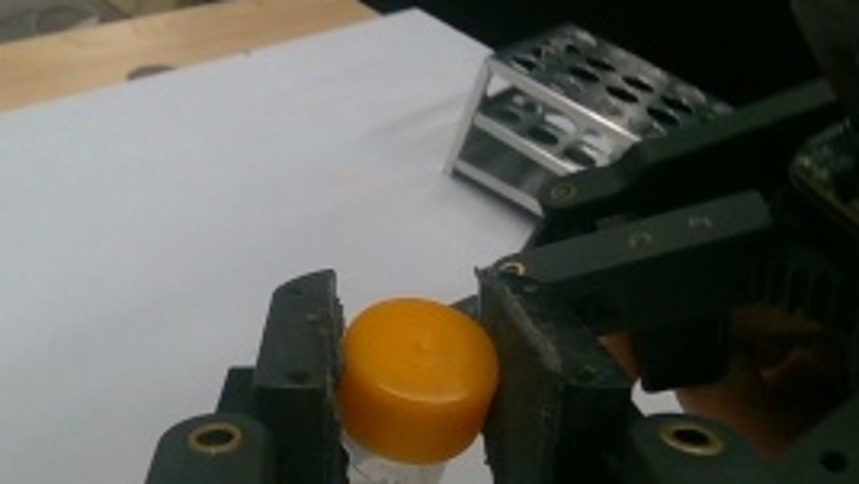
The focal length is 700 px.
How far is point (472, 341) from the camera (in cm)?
9.8
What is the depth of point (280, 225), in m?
0.340
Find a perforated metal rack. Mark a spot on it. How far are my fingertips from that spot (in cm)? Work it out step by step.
Where the fingertips would meet: pixel (399, 359), depth: about 11.2 cm
Perforated metal rack: pixel (575, 97), depth: about 35.0 cm
Ahead = object depth - fingertip depth = 35.0 - 11.2 = 23.8 cm
Right of the fingertips: about 11.2 cm
Down from the fingertips: about -11.8 cm
Distance = sqrt(ahead^2 + right^2 + down^2) = sqrt(23.8^2 + 11.2^2 + (-11.8)^2) = 28.8 cm
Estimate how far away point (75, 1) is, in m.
1.967
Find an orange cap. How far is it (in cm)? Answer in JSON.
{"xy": [418, 376], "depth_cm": 9.1}
